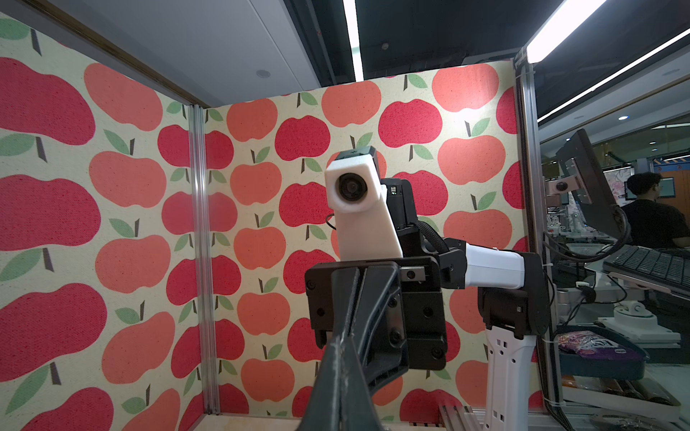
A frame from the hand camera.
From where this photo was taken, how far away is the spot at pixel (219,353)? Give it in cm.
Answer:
83.3 cm
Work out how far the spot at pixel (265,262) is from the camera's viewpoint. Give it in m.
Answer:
0.814 m
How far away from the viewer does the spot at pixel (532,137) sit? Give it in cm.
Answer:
67.1 cm
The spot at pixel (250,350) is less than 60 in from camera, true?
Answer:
Yes
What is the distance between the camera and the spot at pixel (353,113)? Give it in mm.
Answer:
778 mm
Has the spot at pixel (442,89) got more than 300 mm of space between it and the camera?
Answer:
Yes
